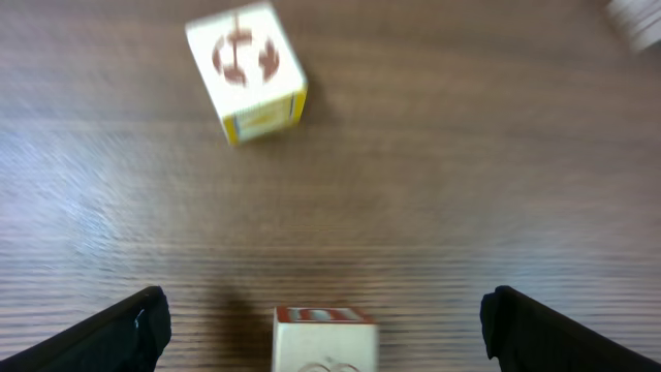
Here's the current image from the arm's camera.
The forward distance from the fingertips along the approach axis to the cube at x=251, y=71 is 40 millimetres.
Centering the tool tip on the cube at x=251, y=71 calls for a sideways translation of 24 millimetres left.
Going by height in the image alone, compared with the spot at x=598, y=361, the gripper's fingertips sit higher.
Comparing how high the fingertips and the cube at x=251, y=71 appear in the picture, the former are lower.
